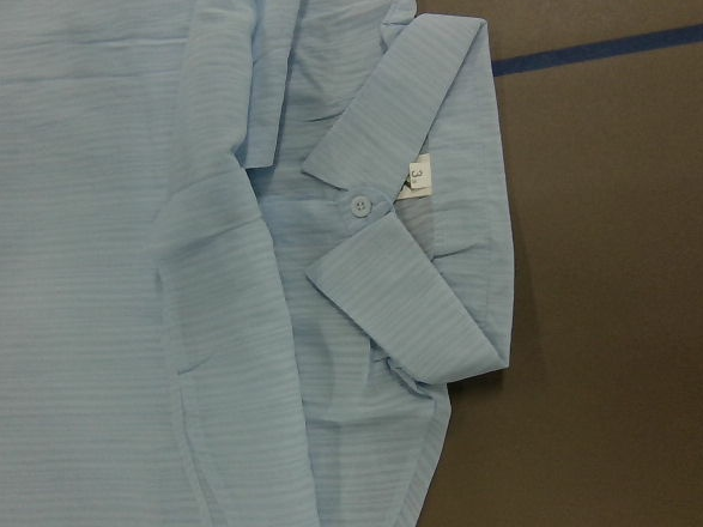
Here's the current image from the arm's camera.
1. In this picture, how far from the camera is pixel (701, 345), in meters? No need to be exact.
Approx. 0.28 m.
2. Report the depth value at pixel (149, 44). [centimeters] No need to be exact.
Approx. 38 cm.
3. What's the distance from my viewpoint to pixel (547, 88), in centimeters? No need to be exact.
Approx. 31 cm.
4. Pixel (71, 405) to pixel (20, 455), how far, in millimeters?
Approx. 49 mm.
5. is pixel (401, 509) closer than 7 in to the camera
No.
